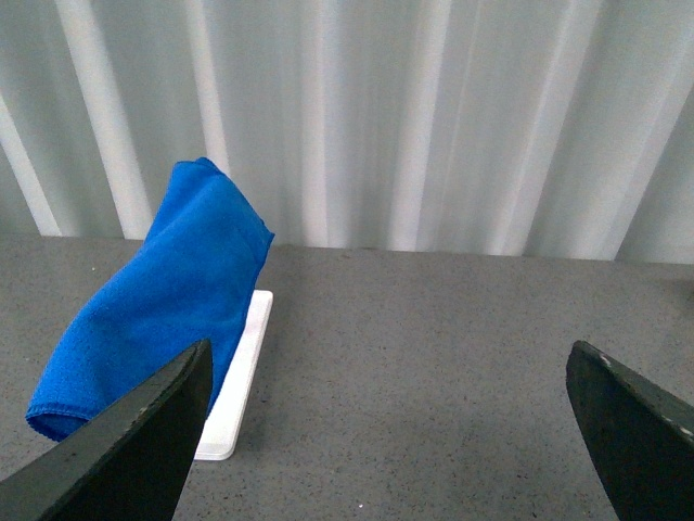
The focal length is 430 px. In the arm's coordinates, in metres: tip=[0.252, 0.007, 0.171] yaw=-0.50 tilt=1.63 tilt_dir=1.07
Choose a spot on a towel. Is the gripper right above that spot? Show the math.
Towel: at (163, 294)
Going straight down, the gripper lands: below the picture
Error right in the picture ≈ -0.139 m
Error up in the picture ≈ 0.193 m
Picture right, in the arm's axes = (cos(yaw), sin(yaw)) = (cos(-0.50), sin(-0.50)) = (0.878, -0.479)
Picture up, in the arm's axes = (-sin(yaw), cos(yaw)) = (0.479, 0.878)
Move = error right × picture right + error up × picture up = -0.139 × (0.878, -0.479) + 0.193 × (0.479, 0.878) = (-0.030, 0.236) m
Target = tip + move = (0.252, 0.007) + (-0.030, 0.236) = (0.222, 0.243) m
Distance to move = √((-0.030)² + 0.236²) = 0.238 m
Lined up (within 0.02 m)? 0.238 ≥ 0.02, so no
